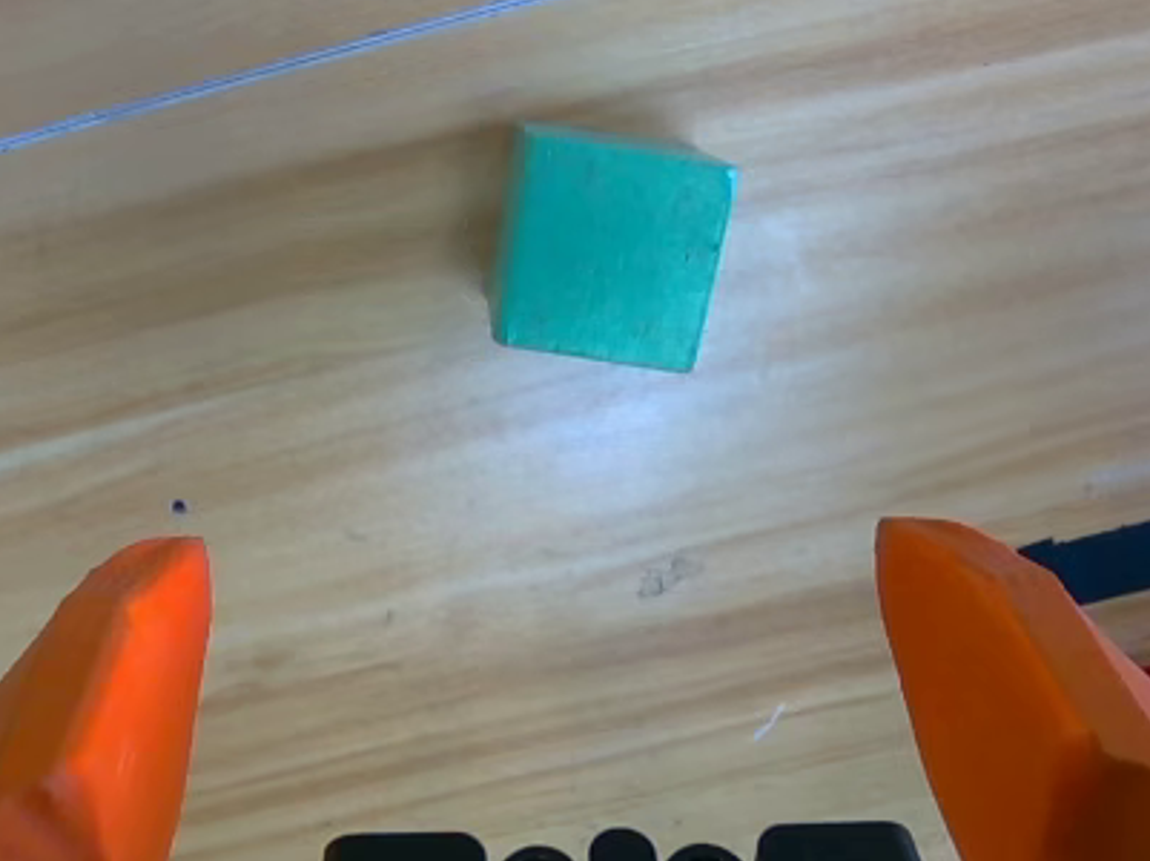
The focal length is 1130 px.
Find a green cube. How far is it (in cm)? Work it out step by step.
Location: (615, 225)
Opposite edges: (594, 356), (629, 141)
Size in pixels = √((629 − 594)² + (356 − 141)²) = 218 px
Actual size ≈ 4.0 cm
Distance from the camera = focal length × actual size ÷ size in pixels = 1130 × 4.0 ÷ 218 = 20.7 cm
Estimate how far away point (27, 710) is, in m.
0.100
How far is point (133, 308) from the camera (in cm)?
25.6
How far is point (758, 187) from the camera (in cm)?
24.9
